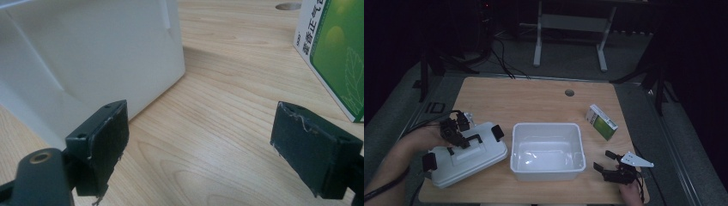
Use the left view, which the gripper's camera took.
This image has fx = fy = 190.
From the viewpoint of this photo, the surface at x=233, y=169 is 5 inches away.
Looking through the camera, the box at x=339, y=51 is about 6 inches away.
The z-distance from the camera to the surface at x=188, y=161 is 6 inches.
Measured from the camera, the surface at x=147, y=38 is 6 inches away.
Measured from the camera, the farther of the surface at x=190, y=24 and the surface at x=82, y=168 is the surface at x=190, y=24.
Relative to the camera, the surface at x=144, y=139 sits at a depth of 7 inches.
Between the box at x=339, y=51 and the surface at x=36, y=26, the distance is 9 inches.
